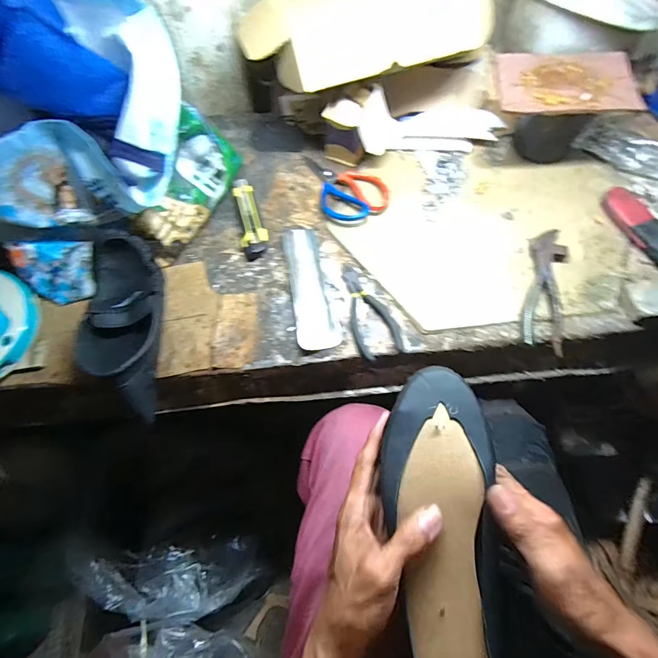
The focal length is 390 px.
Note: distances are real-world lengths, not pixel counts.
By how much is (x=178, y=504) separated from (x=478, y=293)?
0.676 m

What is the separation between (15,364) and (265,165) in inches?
18.63

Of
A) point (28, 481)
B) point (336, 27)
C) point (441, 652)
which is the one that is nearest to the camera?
point (441, 652)

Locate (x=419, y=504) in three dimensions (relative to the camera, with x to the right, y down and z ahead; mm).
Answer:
(77, 149, 331)

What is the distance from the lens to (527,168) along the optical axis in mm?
616

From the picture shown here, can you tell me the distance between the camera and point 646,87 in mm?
648

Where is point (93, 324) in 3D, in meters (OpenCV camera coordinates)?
(-0.299, -0.006, 0.496)

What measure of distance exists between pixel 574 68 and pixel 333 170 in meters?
0.378

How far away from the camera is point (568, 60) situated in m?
0.587

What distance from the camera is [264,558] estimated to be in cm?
84.5

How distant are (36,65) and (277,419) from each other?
0.686 metres

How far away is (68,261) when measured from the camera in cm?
54.9

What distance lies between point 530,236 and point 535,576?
1.405 feet

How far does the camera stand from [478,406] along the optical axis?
1.146 ft

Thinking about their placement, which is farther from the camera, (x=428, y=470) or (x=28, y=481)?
(x=28, y=481)

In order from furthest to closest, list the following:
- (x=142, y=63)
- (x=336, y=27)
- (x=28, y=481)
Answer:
(x=28, y=481), (x=336, y=27), (x=142, y=63)

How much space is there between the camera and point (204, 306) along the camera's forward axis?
0.547 metres

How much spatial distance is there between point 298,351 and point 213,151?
1.081 feet

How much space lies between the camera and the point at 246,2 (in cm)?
68.7

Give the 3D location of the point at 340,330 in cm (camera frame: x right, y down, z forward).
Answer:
(1.5, 0.2, 51.5)

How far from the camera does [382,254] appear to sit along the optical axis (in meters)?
0.594

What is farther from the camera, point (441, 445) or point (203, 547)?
point (203, 547)

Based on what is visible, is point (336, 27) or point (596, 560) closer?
point (336, 27)
